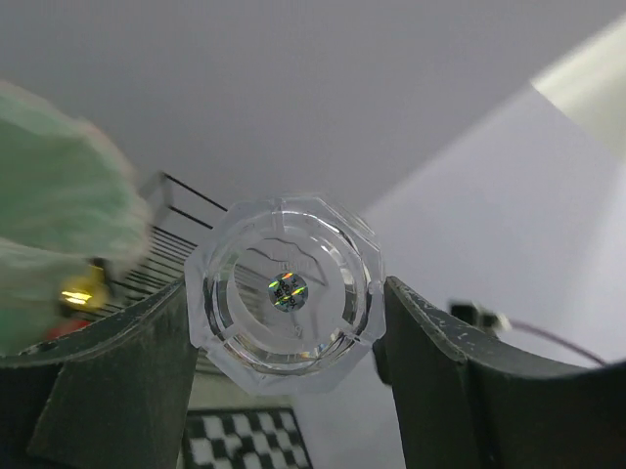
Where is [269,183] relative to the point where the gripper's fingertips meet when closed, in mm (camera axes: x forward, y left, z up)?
(692, 86, 136)

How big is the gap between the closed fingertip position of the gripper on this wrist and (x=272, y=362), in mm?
34

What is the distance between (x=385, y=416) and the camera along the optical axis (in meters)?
0.82

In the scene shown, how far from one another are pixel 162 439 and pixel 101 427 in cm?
3.3

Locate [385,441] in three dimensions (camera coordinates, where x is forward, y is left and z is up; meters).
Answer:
(0.802, -0.157, -0.431)

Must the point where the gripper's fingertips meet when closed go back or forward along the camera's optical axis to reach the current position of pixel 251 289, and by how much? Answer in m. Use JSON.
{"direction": "back", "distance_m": 0.020}

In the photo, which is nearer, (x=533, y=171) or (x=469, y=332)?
(x=469, y=332)

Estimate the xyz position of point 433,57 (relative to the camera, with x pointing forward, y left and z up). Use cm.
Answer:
(73.4, -23.6, 34.8)

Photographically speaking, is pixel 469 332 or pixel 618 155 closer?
pixel 469 332

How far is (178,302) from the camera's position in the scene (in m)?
0.11

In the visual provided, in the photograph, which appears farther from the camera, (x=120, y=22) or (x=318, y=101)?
(x=318, y=101)

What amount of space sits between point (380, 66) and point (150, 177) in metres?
0.48

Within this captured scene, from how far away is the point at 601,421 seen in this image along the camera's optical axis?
0.04m

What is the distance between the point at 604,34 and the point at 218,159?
0.88 m

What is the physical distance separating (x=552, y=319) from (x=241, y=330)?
0.78 meters

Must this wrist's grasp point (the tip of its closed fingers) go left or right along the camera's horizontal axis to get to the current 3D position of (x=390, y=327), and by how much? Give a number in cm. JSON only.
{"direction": "right", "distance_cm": 3.2}

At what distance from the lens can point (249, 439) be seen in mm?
712

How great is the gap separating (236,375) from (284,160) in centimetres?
71.3

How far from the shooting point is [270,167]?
809 mm

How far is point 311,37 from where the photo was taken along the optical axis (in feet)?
2.06

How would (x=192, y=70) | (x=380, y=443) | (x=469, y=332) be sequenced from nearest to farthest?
1. (x=469, y=332)
2. (x=192, y=70)
3. (x=380, y=443)

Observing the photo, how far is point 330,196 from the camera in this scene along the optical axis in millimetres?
942

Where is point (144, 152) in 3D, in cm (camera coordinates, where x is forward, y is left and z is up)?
(68.5, 30.1, 15.1)

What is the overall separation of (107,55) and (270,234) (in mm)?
565

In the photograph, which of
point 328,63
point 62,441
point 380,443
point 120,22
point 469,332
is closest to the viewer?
point 62,441

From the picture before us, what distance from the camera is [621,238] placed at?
2.325ft

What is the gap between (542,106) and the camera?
2.838 ft
